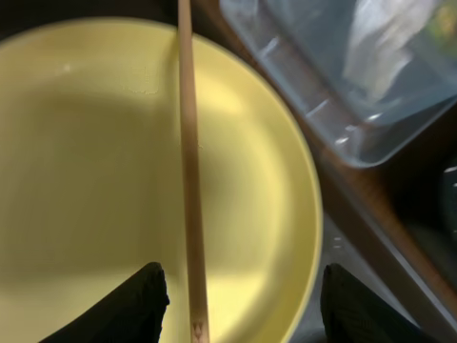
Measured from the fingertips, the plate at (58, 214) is ten centimetres away.
